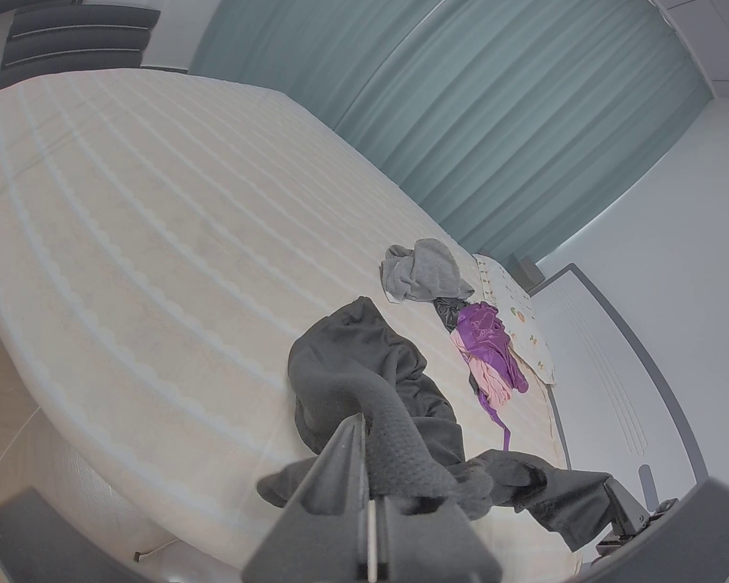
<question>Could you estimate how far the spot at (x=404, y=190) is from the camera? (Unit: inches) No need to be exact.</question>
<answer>Looks like 63 in.</answer>
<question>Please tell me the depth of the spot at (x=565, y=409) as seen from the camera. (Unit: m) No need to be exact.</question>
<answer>Estimated at 0.73 m.</answer>
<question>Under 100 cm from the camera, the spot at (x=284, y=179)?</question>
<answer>yes</answer>
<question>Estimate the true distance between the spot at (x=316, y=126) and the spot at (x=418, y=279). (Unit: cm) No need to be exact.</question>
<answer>About 103 cm, straight-line.</answer>
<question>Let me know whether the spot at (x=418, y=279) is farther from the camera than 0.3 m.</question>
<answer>yes</answer>
